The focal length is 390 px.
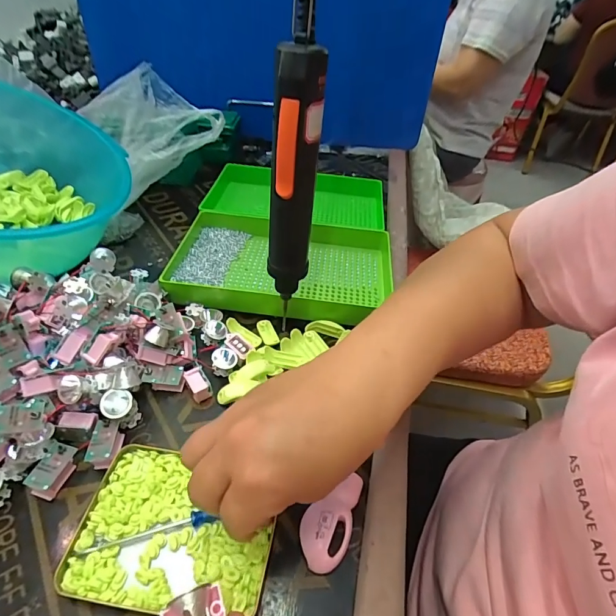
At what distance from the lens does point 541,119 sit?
232.1cm

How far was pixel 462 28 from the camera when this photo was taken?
1088 millimetres

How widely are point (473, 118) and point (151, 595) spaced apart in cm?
131.0

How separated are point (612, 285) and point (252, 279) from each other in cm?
33.7

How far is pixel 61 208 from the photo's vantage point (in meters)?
0.501

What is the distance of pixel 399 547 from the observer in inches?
10.50

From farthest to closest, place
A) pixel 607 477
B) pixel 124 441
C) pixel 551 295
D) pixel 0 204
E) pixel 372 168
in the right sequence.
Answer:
pixel 372 168
pixel 0 204
pixel 124 441
pixel 551 295
pixel 607 477

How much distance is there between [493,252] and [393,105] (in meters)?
0.531

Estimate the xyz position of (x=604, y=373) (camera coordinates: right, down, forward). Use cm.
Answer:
(17.6, 3.9, 23.2)

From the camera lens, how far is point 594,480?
0.198m

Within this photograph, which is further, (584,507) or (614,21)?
(614,21)

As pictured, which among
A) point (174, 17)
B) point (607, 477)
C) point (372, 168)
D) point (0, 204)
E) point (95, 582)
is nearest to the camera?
point (607, 477)

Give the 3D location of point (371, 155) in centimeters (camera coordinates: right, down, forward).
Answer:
(12.3, -29.8, 76.5)

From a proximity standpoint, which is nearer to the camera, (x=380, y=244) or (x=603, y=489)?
(x=603, y=489)

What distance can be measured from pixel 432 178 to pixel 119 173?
0.691 m

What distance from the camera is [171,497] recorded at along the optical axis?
0.284 meters

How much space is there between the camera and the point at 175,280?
0.423 metres

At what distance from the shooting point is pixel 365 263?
1.634 ft

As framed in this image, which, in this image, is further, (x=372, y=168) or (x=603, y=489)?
(x=372, y=168)

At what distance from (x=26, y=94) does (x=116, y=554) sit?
20.53 inches

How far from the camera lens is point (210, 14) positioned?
1.749ft

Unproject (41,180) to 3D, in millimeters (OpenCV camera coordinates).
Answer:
(-346, -166, 509)

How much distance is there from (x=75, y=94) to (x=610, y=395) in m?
0.874
